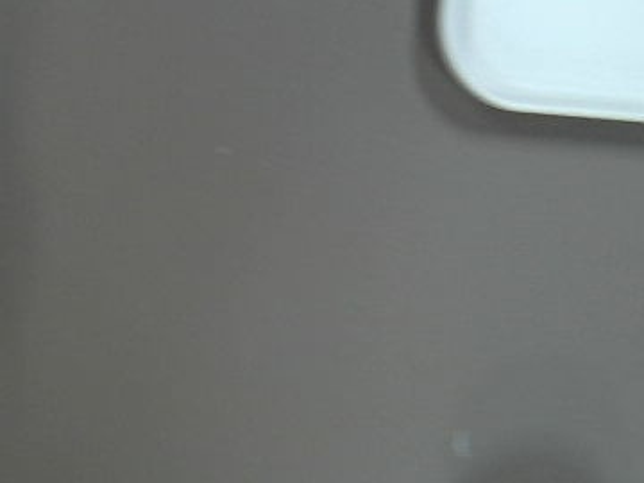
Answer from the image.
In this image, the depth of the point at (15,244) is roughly 30 centimeters.
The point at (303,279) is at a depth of 32 centimeters.
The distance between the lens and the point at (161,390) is 31 centimeters.
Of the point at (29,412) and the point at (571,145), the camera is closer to the point at (29,412).
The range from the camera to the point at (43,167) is 30 centimeters.
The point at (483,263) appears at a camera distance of 34 centimeters.
